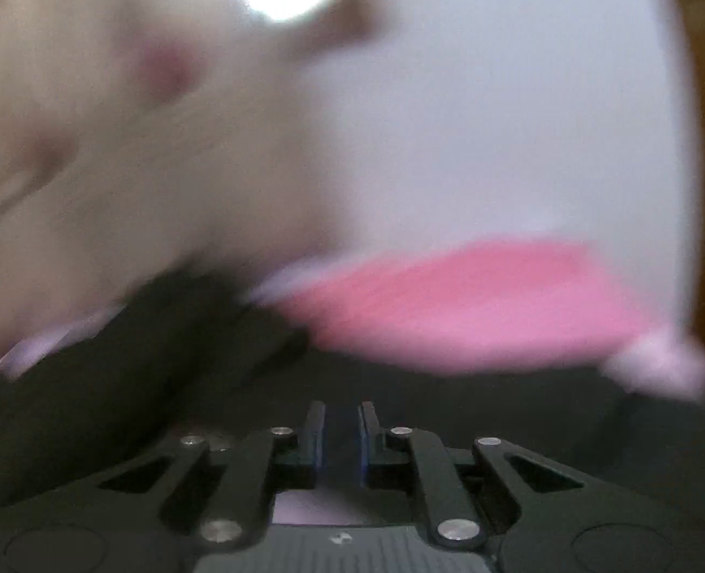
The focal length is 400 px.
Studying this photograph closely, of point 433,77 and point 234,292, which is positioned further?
point 433,77

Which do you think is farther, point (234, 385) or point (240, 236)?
point (240, 236)

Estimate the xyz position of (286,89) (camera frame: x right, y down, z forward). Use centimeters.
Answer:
(-9.4, -28.9, 53.5)

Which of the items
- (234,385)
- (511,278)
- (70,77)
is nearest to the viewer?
(234,385)

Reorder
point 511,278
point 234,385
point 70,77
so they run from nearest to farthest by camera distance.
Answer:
point 234,385 → point 511,278 → point 70,77

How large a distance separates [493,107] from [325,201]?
30.2 centimetres

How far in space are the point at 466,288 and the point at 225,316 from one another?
248 mm

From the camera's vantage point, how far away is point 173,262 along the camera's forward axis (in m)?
0.672

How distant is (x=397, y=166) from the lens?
1.966ft

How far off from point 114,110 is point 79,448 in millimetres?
549

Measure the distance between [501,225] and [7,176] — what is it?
3.217ft

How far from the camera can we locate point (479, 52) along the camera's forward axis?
517 mm

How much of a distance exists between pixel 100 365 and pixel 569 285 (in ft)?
1.457

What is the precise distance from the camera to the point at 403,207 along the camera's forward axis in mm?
625

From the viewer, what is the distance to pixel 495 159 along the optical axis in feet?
1.908

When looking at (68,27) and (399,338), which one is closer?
(399,338)

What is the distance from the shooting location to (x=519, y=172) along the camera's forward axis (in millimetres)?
587

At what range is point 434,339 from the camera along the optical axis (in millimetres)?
334

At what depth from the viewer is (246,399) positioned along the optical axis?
0.309m

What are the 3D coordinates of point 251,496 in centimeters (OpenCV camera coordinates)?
(-1.7, 3.6, 6.2)

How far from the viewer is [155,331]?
1.114 feet

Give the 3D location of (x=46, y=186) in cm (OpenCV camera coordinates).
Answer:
(-61.5, -21.7, 62.9)

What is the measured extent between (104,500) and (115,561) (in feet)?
0.057
